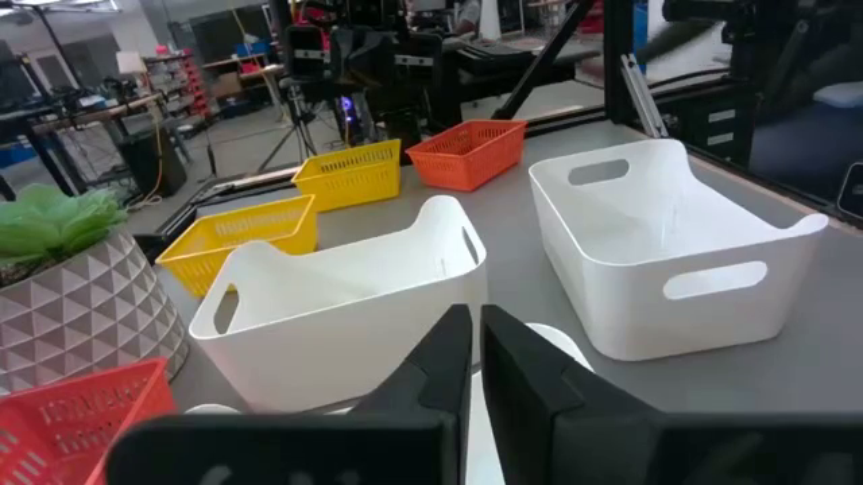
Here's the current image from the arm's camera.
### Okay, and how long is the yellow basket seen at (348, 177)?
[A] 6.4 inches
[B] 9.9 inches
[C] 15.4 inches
A

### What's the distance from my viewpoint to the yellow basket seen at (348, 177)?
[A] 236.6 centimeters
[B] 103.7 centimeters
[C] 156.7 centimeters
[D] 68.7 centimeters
D

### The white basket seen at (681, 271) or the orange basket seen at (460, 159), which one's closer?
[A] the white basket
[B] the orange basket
A

